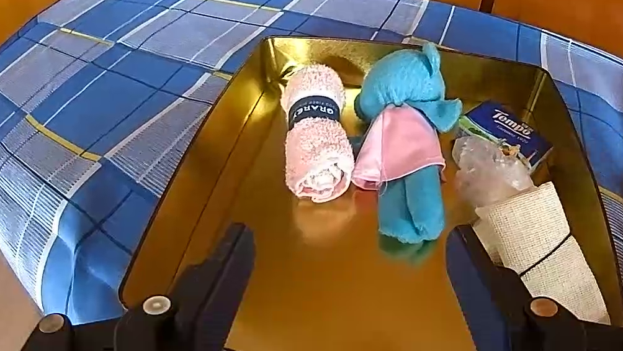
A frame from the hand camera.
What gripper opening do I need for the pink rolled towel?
0.042 m
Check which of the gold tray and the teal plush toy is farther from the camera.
the teal plush toy
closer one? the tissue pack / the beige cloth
the beige cloth
